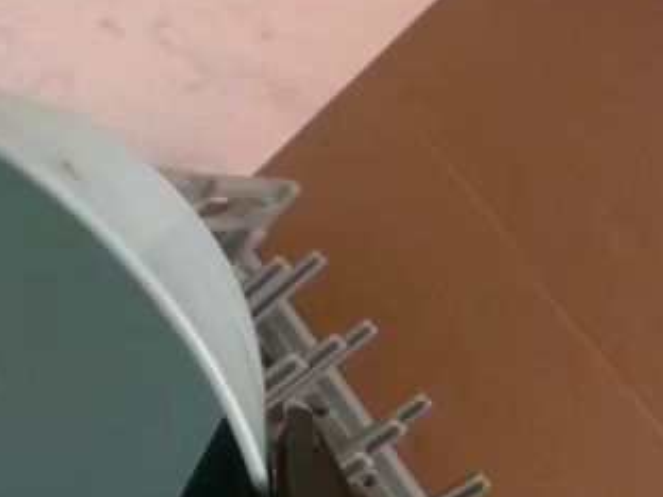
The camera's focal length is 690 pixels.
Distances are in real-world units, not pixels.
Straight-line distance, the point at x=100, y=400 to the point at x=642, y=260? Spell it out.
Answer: Seventeen inches
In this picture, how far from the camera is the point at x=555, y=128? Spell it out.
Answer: Twenty inches
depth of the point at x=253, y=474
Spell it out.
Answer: Three inches
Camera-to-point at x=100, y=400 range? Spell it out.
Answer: Five inches
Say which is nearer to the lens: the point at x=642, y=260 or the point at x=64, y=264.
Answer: The point at x=64, y=264
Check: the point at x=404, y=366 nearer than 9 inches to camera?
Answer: No
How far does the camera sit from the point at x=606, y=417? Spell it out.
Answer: Twenty inches
